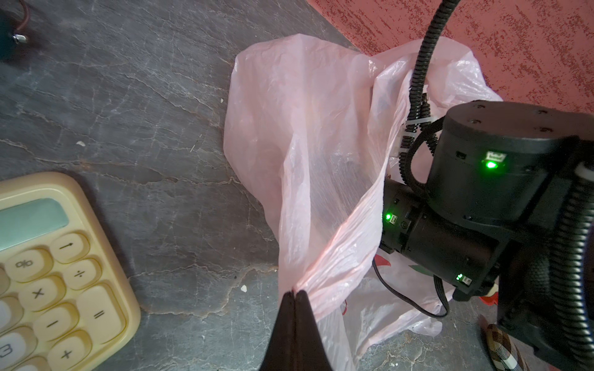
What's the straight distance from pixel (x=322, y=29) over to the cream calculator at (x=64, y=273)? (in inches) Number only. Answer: 21.3
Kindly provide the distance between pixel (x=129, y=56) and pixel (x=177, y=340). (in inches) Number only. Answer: 10.6
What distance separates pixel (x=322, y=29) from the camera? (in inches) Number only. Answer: 18.2
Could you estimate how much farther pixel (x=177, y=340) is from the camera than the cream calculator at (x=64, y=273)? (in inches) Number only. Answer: 1.4
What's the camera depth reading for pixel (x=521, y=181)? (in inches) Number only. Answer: 4.3
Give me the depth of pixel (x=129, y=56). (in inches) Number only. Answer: 8.9
